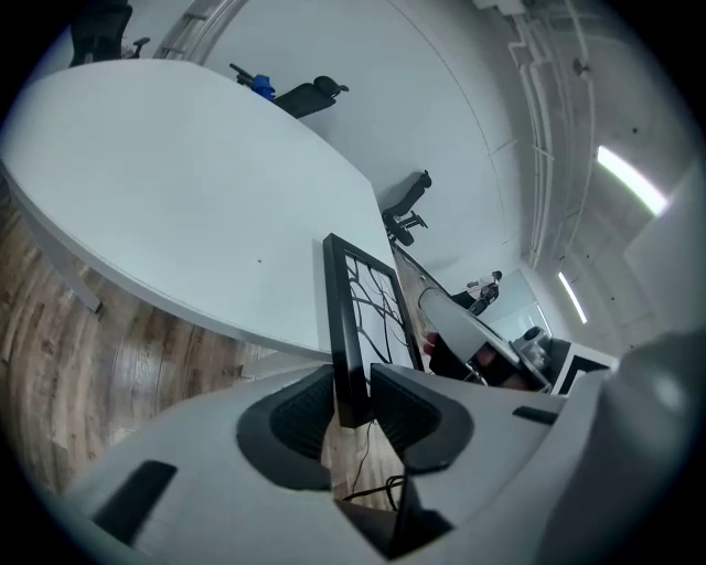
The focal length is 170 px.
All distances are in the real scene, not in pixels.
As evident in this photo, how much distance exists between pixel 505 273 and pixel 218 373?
6.758m

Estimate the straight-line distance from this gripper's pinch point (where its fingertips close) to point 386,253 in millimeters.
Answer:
238

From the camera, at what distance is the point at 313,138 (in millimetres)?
383

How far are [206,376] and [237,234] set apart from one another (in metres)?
0.755

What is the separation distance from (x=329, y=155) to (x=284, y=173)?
275mm

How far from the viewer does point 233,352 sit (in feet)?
2.057

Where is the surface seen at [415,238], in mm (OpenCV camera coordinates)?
(1226, -835, 2996)

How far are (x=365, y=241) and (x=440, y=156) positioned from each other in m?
2.500

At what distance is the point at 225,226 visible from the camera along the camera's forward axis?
0.373 ft

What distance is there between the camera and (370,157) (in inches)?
70.10

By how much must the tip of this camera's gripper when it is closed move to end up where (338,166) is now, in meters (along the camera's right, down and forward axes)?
(-0.042, -0.365, 0.281)

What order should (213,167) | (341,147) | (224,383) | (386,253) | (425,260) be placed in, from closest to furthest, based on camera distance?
(213,167) < (386,253) < (224,383) < (341,147) < (425,260)

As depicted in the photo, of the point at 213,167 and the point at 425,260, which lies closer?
the point at 213,167

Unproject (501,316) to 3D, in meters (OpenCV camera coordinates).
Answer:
(4.385, 0.975, 3.839)

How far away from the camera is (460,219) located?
2.638 m

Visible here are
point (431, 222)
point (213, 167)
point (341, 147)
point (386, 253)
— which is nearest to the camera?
point (213, 167)

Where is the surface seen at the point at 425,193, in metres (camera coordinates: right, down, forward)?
(1.131, -1.356, 2.236)

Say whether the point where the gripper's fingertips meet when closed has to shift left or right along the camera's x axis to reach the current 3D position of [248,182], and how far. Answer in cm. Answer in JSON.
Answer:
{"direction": "left", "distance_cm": 11.9}

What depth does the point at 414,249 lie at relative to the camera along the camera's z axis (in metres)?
3.240

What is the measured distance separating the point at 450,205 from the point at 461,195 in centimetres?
24.6

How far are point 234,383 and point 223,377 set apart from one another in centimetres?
5.4

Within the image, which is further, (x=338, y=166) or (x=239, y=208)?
(x=338, y=166)

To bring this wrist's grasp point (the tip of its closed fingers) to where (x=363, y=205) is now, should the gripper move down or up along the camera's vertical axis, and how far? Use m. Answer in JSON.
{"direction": "up", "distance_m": 0.228}

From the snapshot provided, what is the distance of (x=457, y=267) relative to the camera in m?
3.857

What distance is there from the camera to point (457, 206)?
2431 mm

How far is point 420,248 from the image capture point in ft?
10.586

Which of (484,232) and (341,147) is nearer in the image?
(341,147)
